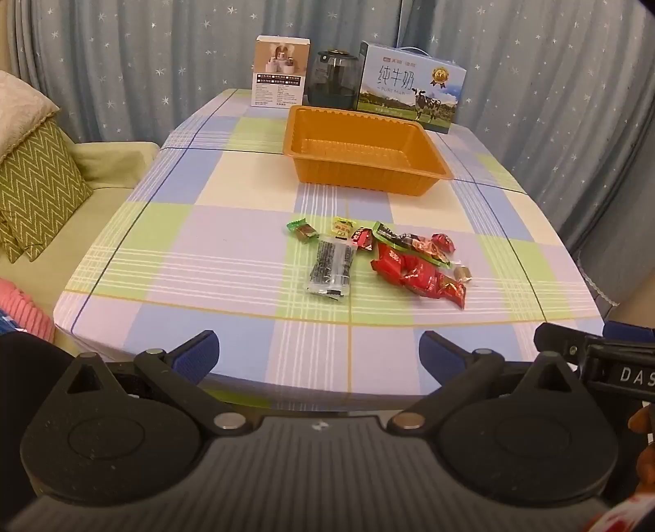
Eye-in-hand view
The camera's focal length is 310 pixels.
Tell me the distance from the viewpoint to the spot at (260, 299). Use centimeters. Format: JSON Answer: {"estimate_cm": 32.3}
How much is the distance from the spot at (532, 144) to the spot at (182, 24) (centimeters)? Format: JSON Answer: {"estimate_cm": 142.1}
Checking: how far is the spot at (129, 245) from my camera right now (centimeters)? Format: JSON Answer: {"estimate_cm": 34.6}
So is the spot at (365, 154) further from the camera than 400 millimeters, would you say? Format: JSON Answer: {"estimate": true}
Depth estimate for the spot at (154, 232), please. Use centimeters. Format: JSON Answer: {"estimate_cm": 36.9}
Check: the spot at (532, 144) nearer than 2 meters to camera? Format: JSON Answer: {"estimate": true}
